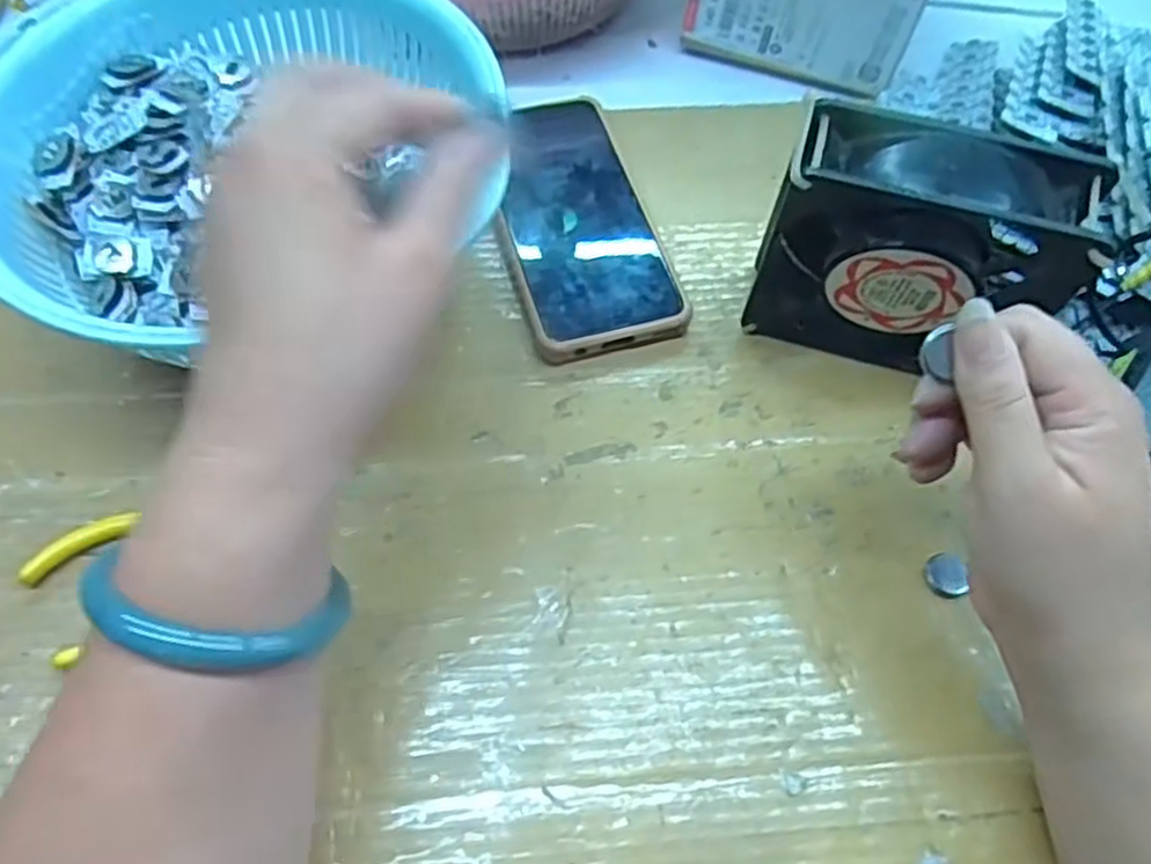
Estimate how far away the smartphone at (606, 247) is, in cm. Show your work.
Edges: (537, 106), (620, 349)
True size across the line of sight ~ 13.7 cm
Apparent size = sqrt((620 - 537)**2 + (349 - 106)**2) = 257 px
Focal length ~ 830 px
Distance from the camera = focal length * true size / apparent size = 830 * 13.7 / 257 = 44.2 cm
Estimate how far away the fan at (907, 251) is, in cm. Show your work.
Edges: (781, 185), (1113, 258)
True size across the line of sight ~ 14.8 cm
Apparent size = sqrt((1113 - 781)**2 + (258 - 185)**2) = 340 px
Distance from the camera = focal length * true size / apparent size = 830 * 14.8 / 340 = 36.1 cm
